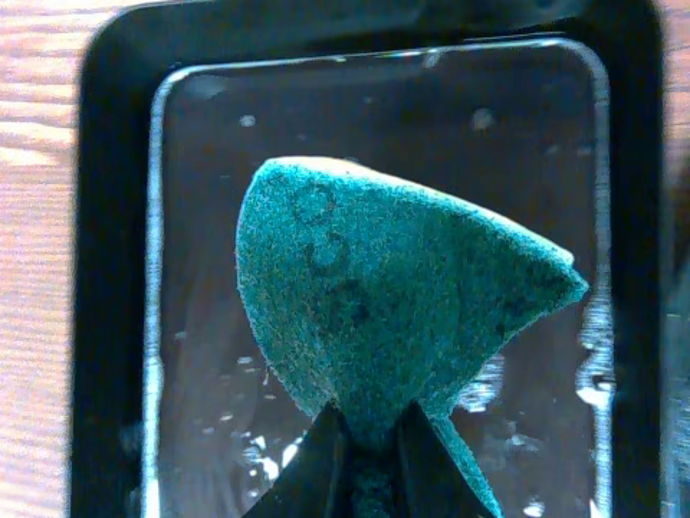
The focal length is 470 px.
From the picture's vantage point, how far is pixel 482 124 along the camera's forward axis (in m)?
0.168

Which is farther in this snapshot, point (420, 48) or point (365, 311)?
point (420, 48)

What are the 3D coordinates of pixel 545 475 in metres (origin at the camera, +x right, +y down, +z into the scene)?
(0.070, 0.075, 0.158)

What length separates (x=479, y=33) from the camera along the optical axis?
162 millimetres

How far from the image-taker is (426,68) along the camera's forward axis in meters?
0.173

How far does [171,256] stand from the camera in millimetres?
197

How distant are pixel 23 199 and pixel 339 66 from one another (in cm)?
15.8

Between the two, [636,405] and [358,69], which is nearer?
[636,405]

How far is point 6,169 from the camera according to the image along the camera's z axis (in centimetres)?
22.4

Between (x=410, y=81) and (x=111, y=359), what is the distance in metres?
0.153

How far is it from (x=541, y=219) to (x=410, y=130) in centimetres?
5.8

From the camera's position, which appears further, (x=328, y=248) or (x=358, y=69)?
(x=358, y=69)

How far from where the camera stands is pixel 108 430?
0.584 ft

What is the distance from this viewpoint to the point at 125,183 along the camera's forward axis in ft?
0.612

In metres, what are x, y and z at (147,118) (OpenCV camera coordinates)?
(-0.081, -0.057, 0.195)

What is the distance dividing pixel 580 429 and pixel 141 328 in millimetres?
171

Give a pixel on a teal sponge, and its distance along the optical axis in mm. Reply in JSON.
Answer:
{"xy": [383, 288], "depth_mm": 87}

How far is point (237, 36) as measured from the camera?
0.173 meters
